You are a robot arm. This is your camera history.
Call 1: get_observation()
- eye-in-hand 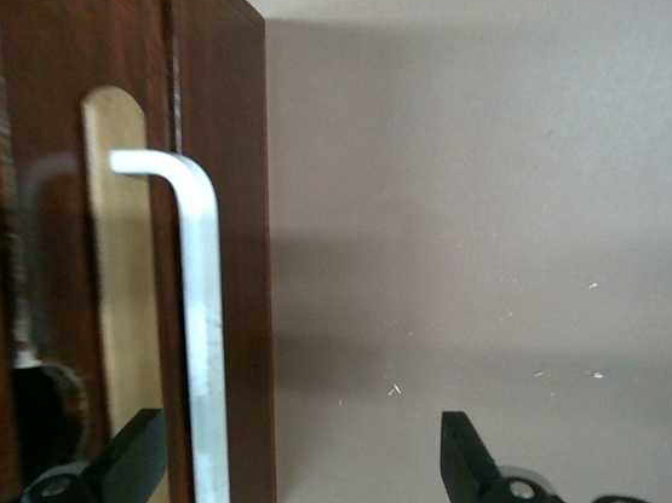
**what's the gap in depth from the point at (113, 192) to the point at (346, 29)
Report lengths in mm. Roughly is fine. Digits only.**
127

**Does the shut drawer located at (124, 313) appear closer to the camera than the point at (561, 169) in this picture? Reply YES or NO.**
YES.

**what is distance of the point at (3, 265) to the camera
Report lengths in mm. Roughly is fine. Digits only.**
122

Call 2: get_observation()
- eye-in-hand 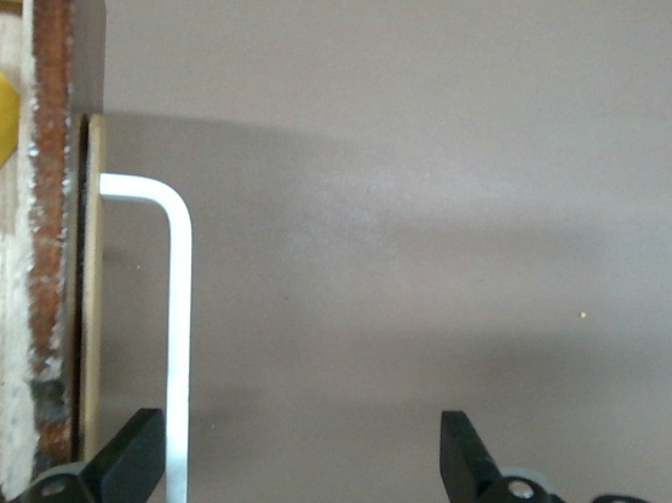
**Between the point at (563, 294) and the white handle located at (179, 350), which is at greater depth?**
point at (563, 294)

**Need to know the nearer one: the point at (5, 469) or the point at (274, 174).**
point at (5, 469)

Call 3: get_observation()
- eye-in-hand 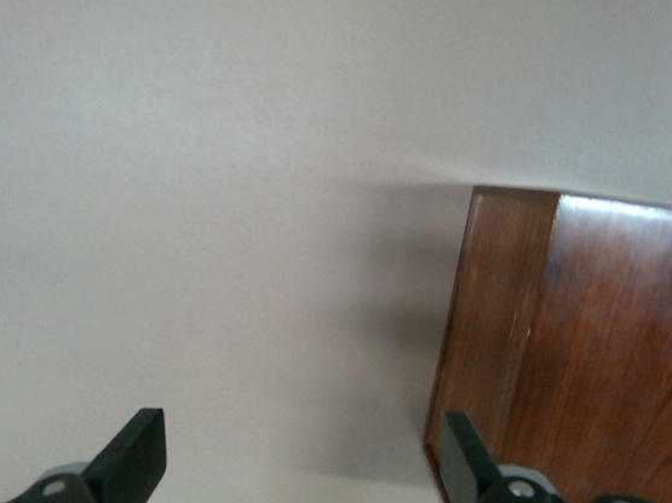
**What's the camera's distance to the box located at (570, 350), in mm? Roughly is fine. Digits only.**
379

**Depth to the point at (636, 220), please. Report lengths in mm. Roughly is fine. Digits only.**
364

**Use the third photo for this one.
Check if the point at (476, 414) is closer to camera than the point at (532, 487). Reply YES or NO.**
NO.

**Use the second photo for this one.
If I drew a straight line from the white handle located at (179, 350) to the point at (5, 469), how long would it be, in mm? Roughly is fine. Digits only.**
95

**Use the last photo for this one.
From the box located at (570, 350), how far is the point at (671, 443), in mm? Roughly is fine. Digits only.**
125

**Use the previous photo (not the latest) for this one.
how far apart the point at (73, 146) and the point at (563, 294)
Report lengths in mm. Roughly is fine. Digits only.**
359

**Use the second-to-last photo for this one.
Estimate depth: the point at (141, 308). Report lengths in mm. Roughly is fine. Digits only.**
289

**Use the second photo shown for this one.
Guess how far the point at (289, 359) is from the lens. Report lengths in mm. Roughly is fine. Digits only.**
313

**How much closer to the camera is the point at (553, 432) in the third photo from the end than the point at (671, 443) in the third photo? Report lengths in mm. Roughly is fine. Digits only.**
107

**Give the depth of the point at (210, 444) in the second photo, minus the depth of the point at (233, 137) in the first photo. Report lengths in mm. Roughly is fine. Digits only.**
50

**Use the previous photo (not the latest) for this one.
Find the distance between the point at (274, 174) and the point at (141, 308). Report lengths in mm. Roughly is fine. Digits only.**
121

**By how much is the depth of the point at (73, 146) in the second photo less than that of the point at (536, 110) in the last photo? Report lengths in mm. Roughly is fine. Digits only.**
433

